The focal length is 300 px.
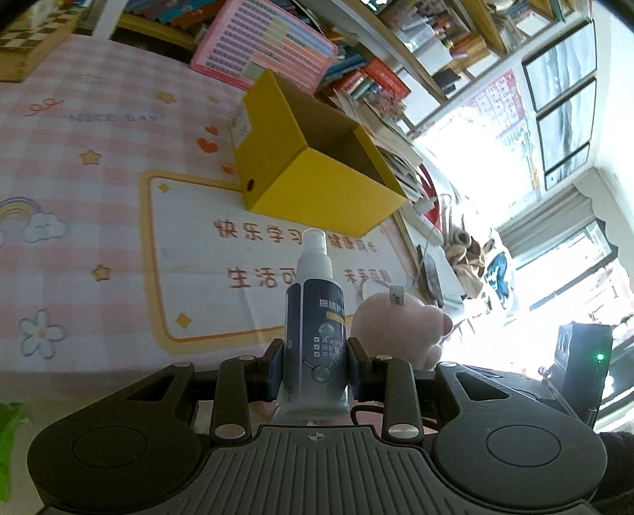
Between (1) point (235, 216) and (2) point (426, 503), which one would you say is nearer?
(2) point (426, 503)

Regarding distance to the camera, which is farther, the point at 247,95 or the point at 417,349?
the point at 247,95

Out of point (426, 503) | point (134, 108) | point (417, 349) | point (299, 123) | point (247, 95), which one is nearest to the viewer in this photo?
point (426, 503)

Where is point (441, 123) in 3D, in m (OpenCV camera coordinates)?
(0.627, -0.766, 1.278)

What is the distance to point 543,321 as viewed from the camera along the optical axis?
3159 mm

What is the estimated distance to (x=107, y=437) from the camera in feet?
0.160

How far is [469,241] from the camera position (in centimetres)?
177.4

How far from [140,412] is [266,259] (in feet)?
0.952

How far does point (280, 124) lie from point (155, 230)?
0.198m

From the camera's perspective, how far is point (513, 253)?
3.279 meters

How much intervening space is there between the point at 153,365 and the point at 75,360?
2.56 inches

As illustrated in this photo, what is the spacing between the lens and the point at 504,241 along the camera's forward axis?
332.5 centimetres

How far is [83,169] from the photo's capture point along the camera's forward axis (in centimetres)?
21.9

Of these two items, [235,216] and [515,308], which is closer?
[235,216]

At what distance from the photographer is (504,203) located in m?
2.509

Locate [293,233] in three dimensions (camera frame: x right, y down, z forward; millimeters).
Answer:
(-35, -55, 406)

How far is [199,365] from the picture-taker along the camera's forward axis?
226mm

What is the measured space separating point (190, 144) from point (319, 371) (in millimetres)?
361

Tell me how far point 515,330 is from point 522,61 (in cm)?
355.0

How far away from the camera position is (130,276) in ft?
0.716

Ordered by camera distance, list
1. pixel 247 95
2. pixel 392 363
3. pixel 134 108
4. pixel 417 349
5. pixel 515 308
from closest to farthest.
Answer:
pixel 392 363
pixel 417 349
pixel 134 108
pixel 247 95
pixel 515 308

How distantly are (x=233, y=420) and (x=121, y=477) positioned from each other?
0.105ft

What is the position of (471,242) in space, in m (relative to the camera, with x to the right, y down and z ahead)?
(1.075, -0.225, 1.883)
